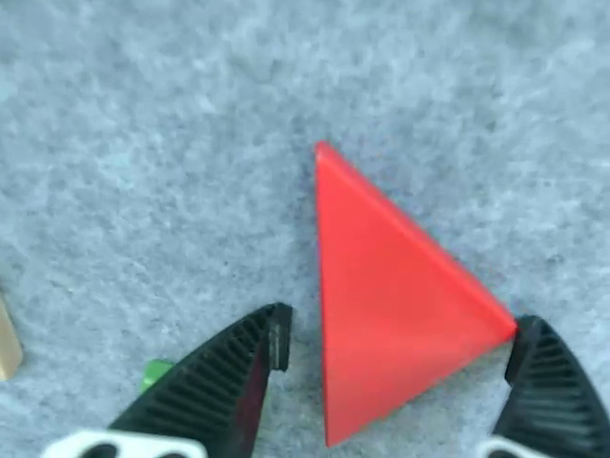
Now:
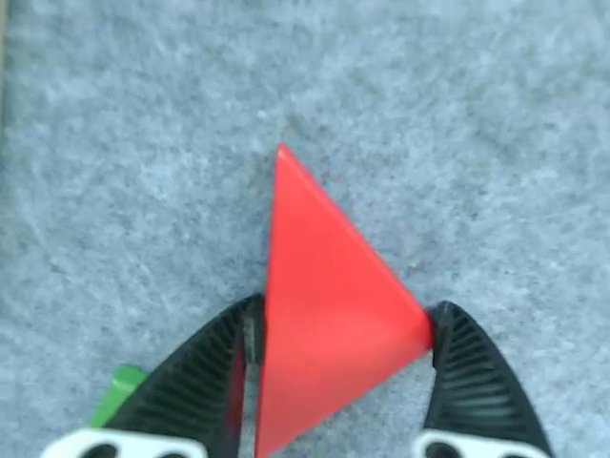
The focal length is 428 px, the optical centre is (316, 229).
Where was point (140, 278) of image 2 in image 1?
[139, 276]
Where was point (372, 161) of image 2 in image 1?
[348, 92]
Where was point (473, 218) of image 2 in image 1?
[491, 132]
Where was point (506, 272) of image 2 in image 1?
[546, 188]
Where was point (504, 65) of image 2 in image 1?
out of view
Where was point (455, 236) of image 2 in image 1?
[472, 159]
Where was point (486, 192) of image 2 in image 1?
[502, 96]
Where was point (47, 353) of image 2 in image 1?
[81, 361]
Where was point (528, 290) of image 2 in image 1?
[578, 204]
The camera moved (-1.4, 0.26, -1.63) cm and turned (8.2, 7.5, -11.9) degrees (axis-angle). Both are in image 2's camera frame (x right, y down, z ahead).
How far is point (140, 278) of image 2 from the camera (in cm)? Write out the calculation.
Match in image 1: (139, 276)
Lens distortion: small
With the camera's turn undone = (139, 276) rotated by (-8.2, -7.5, 11.9) degrees = (52, 297)
Parallax in x = 52 - 140 = -88 px
Pixels from centre = 52 - 316 = -264 px
Depth = (focal length * move right - pixels from centre * move ahead) / parallax = (428 * (-1.4) - (-264) * (-1.63)) / (-88) = (-599.2 - 430.32) / (-88) = -1029.52 / (-88) = 11.7 cm
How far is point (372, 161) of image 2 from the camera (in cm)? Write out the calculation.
Match in image 1: (348, 92)
Lens distortion: small
With the camera's turn undone = (348, 92) rotated by (-8.2, -7.5, 11.9) degrees = (312, 161)
Parallax in x = 312 - 372 = -60 px
Pixels from centre = 312 - 316 = -4 px
Depth = (focal length * move right - pixels from centre * move ahead) / parallax = (428 * (-1.4) - (-4) * (-1.63)) / (-60) = (-599.2 - 6.52) / (-60) = -605.72 / (-60) = 10.1 cm
